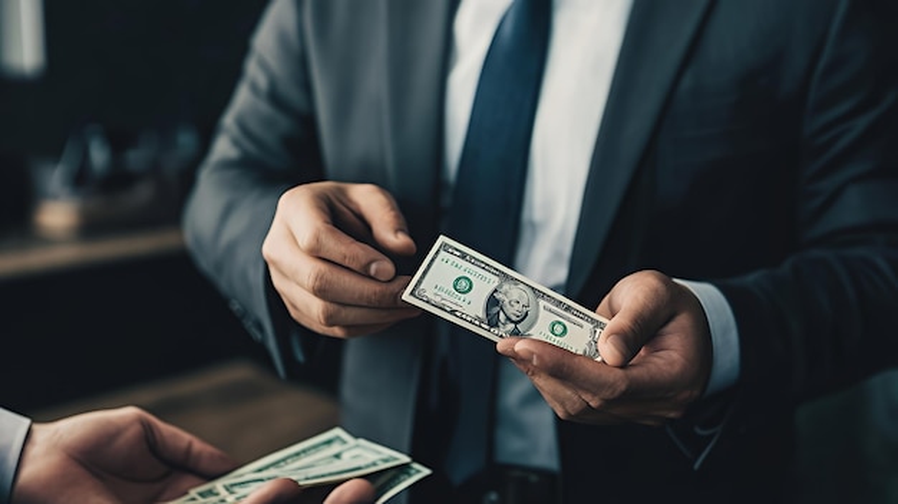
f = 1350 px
The white shirt cuff at (719, 335) is how far from the camera in cm? Roughly is fine.
94cm
If I'm looking through this camera, how far away is the us dollar bill at (499, 300) in cm? Roughly is fine.
96cm
the point at (307, 264) further from lens than the point at (372, 33)
True or false?
false
what depth is the point at (465, 28) at
[cm] Roughly is fine.
108cm
How far is the point at (498, 171) from where the picture was taken in cm? Roughly is fine.
104cm
Now find how far the white shirt cuff at (719, 335) is from the us dollar bill at (499, 300). [cm] Roughly is fine.
15cm
Now find how far the point at (498, 171) is from the point at (307, 264). [cm] Roughly is fine.
20cm
